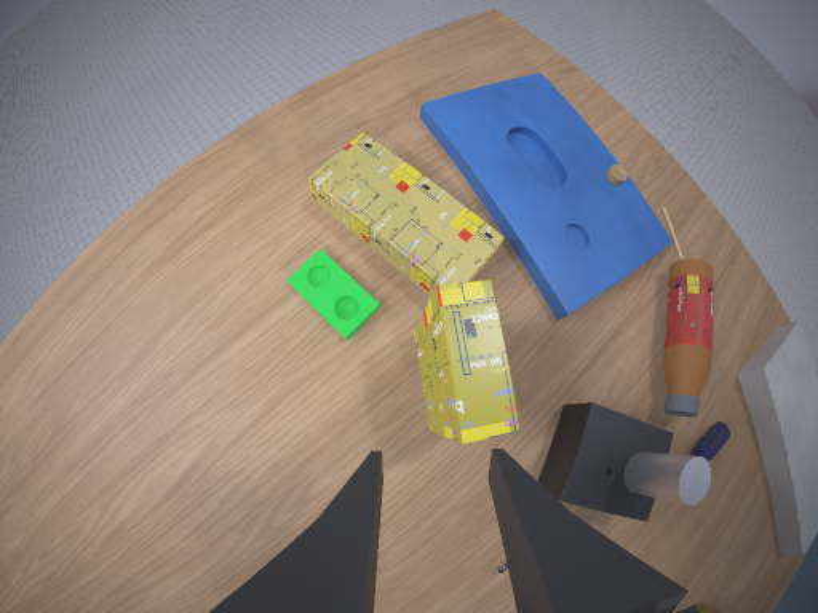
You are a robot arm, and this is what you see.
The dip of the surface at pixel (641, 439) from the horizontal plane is 0°.
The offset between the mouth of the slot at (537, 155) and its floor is 9 mm.
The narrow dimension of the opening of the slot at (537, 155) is 36 mm.
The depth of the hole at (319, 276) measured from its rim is 4 mm.
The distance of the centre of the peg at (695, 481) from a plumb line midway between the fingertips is 159 mm.
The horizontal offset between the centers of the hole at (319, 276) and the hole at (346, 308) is 31 mm.
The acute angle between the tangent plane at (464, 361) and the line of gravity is 90°.
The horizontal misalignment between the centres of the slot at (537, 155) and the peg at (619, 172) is 78 mm.
